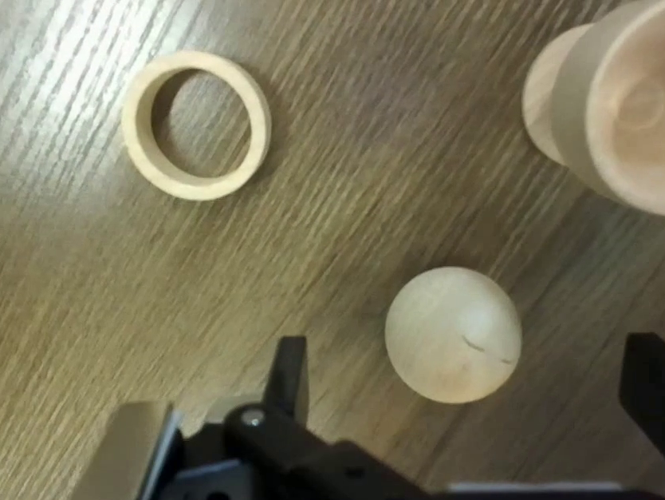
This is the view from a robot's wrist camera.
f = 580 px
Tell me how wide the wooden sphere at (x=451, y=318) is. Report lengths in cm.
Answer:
4.1 centimetres, roughly.
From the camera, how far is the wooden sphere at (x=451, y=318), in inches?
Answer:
Around 6.6 inches.
